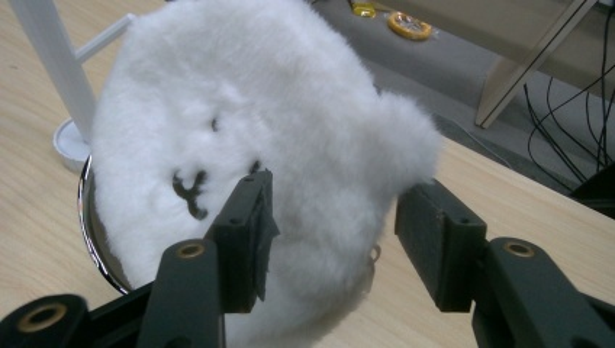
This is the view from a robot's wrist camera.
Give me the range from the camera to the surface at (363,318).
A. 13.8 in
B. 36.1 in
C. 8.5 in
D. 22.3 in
C
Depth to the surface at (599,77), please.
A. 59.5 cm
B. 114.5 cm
B
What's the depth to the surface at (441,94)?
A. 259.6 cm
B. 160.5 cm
B
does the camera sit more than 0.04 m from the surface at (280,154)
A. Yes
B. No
A
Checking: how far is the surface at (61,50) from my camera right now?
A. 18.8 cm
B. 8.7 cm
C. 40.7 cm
A
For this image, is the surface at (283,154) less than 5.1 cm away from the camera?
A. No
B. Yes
A
